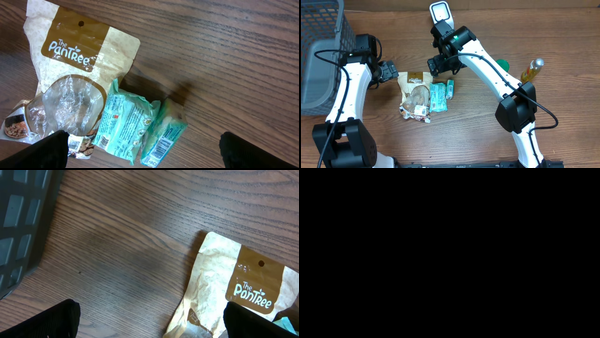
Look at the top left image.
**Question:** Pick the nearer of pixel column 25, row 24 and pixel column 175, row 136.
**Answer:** pixel column 175, row 136

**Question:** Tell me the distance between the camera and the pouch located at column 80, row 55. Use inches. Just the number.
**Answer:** 7.5

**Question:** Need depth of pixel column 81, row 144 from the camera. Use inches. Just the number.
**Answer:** 9.5

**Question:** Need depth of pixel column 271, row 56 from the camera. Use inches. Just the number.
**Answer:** 6.9

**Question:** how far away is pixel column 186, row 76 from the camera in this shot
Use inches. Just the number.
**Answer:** 7.9

